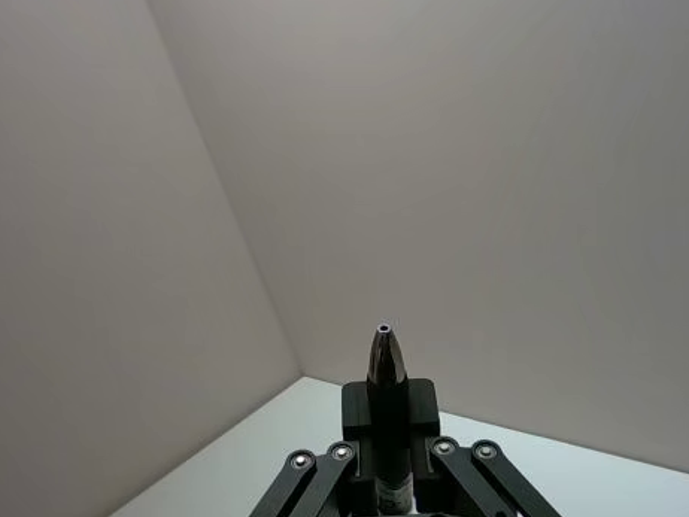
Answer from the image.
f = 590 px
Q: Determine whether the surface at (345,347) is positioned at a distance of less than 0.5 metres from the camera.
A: no
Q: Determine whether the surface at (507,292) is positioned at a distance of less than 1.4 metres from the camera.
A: yes
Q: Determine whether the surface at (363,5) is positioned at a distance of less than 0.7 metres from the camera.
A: yes
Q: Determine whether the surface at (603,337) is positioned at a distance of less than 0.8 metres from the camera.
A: yes
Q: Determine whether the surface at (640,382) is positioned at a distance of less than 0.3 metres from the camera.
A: no
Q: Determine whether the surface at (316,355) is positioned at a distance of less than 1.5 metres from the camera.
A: yes
